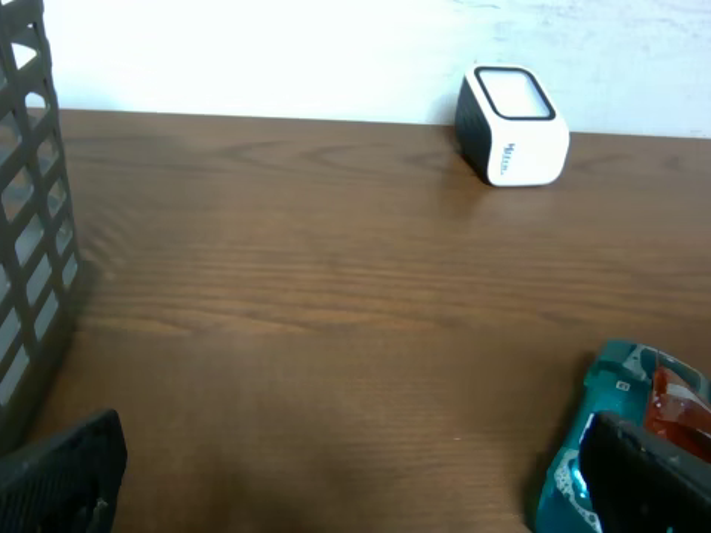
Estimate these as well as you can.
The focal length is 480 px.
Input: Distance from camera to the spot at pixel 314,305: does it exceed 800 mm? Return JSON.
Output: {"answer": false}
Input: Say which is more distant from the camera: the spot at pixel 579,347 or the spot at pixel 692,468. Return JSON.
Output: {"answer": "spot at pixel 579,347"}
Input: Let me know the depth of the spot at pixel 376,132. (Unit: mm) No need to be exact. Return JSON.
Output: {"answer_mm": 567}
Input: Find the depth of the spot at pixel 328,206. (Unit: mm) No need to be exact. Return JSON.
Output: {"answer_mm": 430}
